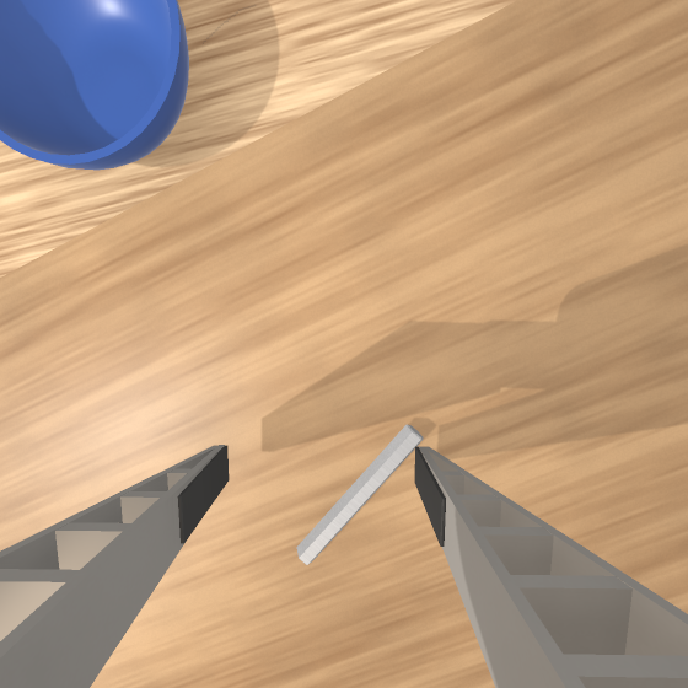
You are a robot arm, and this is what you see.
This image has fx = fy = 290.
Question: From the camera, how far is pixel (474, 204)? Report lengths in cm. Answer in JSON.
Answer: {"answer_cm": 11.8}

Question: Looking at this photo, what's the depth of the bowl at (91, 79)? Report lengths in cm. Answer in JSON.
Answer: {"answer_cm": 11.9}

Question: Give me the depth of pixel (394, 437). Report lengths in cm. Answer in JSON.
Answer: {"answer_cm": 12.3}

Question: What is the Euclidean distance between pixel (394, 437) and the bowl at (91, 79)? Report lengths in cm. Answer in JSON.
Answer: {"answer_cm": 19.5}

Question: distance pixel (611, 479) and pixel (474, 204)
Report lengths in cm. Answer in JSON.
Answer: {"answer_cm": 13.0}

